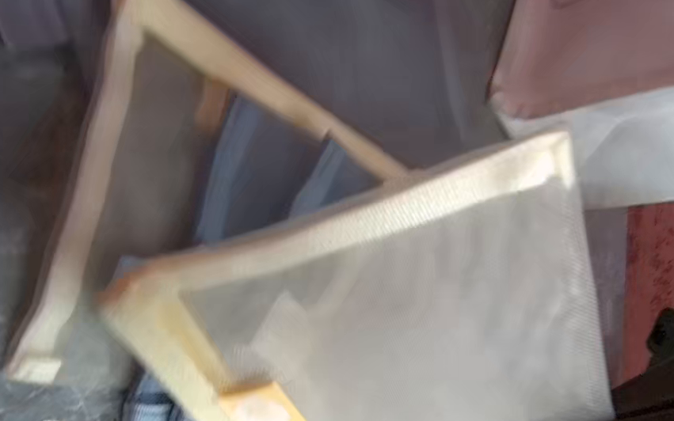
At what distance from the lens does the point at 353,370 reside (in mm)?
143

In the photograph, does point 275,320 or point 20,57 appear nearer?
point 275,320

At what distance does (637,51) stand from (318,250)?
0.297 metres

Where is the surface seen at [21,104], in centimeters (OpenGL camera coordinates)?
(-9.1, 2.8, -16.8)

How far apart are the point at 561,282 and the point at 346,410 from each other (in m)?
0.068

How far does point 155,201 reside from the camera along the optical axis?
18.3cm

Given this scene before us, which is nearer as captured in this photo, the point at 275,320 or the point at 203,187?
the point at 275,320

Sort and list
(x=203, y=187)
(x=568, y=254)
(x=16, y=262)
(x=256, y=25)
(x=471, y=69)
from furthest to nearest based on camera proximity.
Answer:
(x=471, y=69) → (x=256, y=25) → (x=203, y=187) → (x=16, y=262) → (x=568, y=254)

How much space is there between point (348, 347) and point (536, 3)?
0.361 m

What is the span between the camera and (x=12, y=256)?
162 mm

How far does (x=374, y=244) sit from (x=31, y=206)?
0.354 feet

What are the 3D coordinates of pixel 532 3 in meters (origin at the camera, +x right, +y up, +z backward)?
(0.151, 0.146, -0.413)

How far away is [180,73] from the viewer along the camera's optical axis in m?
0.184

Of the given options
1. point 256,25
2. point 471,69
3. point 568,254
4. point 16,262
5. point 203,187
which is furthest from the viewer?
point 471,69

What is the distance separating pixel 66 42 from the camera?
176 millimetres

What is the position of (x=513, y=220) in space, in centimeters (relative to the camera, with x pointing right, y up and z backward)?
(4.3, -0.3, -12.6)

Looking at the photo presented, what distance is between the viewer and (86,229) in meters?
0.166

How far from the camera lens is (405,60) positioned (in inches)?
12.13

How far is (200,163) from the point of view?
0.632 feet

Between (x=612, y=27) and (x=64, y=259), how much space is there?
0.345 m

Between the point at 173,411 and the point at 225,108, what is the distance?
0.099m

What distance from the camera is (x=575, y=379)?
14.8 centimetres

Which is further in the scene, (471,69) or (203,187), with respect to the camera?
(471,69)
